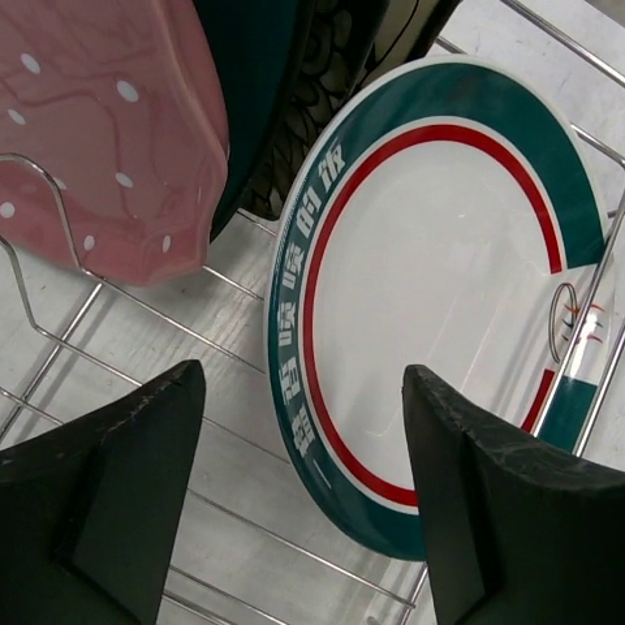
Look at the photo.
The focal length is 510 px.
If I wanted my jaws lined up with the pink plate near (99, 90), how far would I slide sideways? No need to be exact. 6 cm to the left
If I wanted my jaws lined up with the rack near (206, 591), how far would I slide sideways? No need to be exact. 5 cm to the left
If I wanted my jaws lined up with the white teal-rimmed plate near (440, 215), how far would I slide sideways? No need to be exact. 6 cm to the right
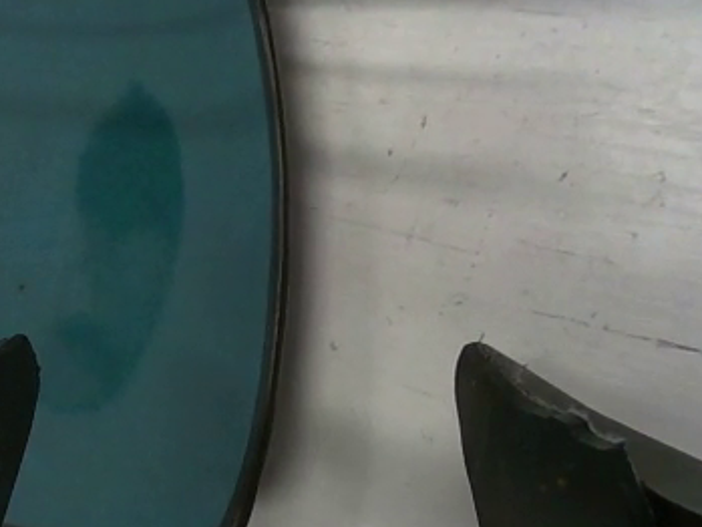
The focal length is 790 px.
If I wanted my jaws lined up with the teal square plate near (65, 159), how far would I slide sideways? No need to be exact. 6 cm to the left
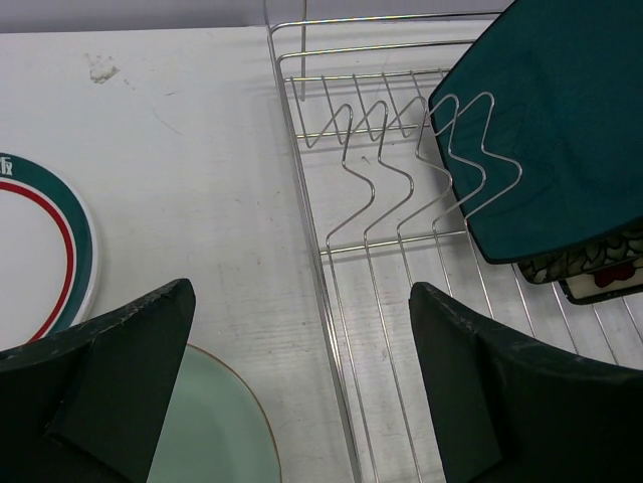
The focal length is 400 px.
If I wanted my jaws lined up with the white teal-rimmed plate near (47, 233), how far would I slide sideways? No need to be exact. 21 cm to the left
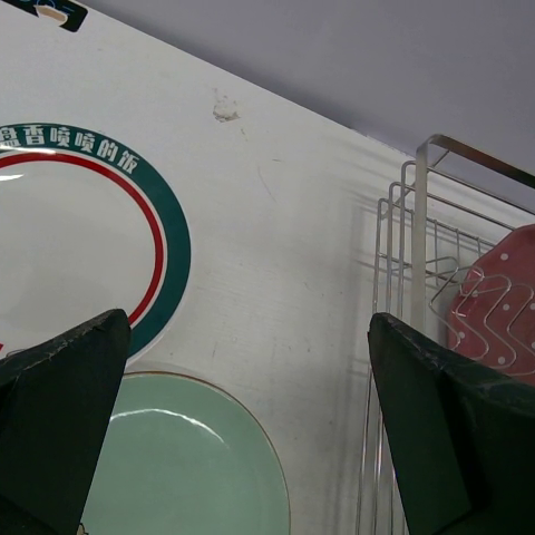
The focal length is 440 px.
If I wanted my jaws lined up with the teal plate near (190, 467), how far would I slide sideways? No need to be exact. 5 cm to the left
